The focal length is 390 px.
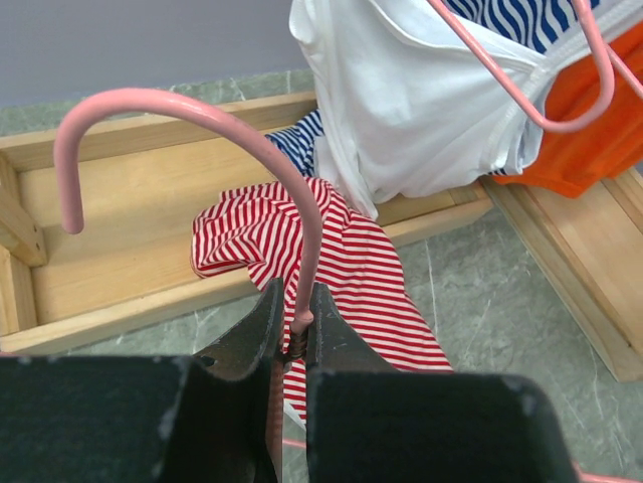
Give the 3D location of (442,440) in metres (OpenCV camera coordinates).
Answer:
(0.009, 0.015, 0.030)

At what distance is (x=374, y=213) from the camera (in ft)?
1.512

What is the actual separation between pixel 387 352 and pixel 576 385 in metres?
0.273

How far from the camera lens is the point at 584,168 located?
42.2 cm

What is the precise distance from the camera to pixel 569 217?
0.613 m

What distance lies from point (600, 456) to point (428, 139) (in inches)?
17.75

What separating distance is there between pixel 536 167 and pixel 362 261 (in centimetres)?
20.9

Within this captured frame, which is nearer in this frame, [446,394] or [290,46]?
[446,394]

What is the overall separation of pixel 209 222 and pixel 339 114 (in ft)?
0.623

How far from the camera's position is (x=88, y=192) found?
465 millimetres

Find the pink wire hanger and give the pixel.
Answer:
(206, 109)

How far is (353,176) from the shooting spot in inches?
16.55

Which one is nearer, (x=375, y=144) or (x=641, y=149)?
(x=375, y=144)

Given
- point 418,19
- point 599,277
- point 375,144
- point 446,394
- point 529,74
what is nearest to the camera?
point 446,394

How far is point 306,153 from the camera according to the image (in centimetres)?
49.9

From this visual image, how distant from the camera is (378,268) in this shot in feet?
1.462

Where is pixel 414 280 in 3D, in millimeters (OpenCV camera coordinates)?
(124, 47, 517)

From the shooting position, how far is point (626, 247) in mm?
615
